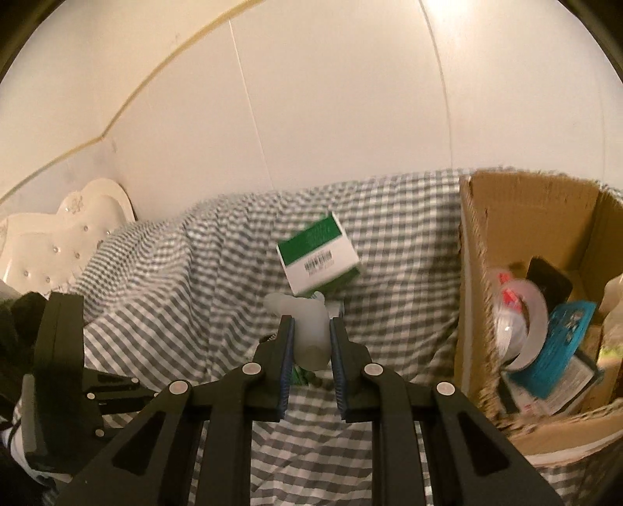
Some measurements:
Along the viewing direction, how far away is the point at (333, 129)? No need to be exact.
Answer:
About 36 cm
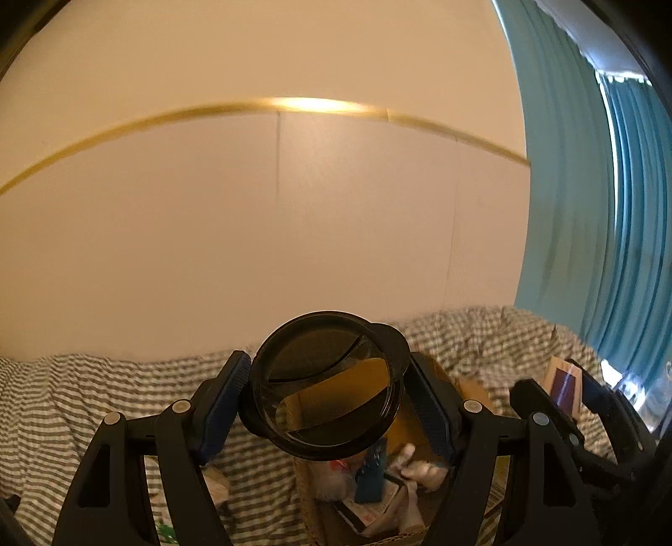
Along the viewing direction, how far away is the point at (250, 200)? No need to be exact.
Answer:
About 39 cm
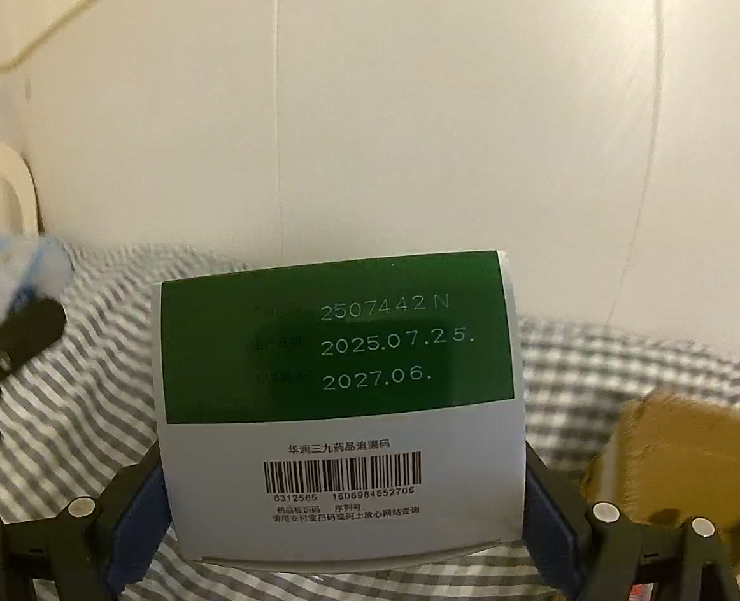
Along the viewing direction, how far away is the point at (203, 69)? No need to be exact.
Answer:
About 37 cm
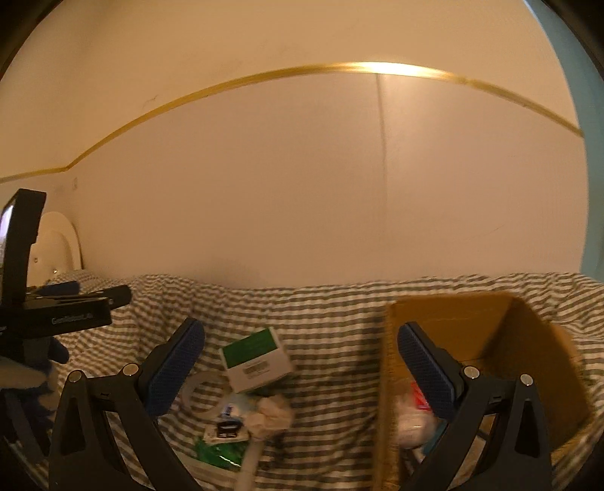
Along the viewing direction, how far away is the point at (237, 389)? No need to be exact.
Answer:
About 26 cm
